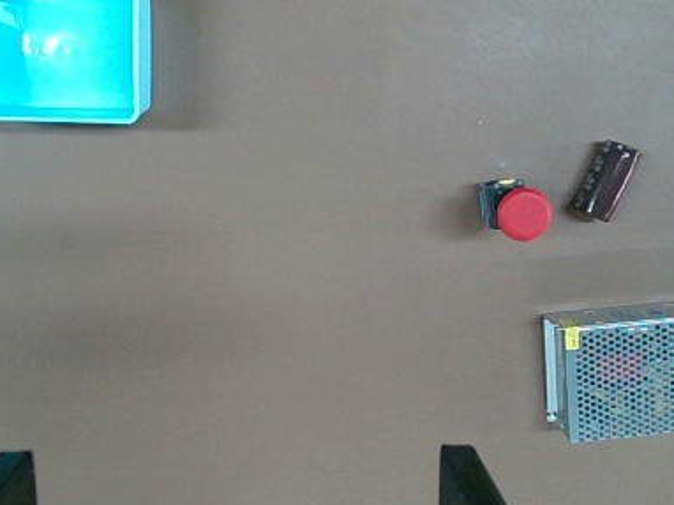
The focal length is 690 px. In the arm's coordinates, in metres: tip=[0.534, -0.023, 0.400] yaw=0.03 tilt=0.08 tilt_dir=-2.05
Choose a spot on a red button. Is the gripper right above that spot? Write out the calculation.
Red button: at (523, 211)
Spot straight below the gripper: (291, 203)
Gap right in the image ≈ 0.168 m
Gap up in the image ≈ 0.004 m
Image right, in the arm's axes = (cos(yaw), sin(yaw)) = (cos(0.03), sin(0.03)) = (1.000, 0.030)
Image up, in the arm's axes = (-sin(yaw), cos(yaw)) = (-0.030, 1.000)
Move = gap right × image right + gap up × image up = 0.168 × (1.000, 0.030) + 0.004 × (-0.030, 1.000) = (0.168, 0.009) m
Target = tip + move = (0.534, -0.023) + (0.168, 0.009) = (0.702, -0.014) m
Length of the move = √(0.168² + 0.009²) = 0.168 m
Lined up (within 0.02 m)? 0.168 ≥ 0.02, so no
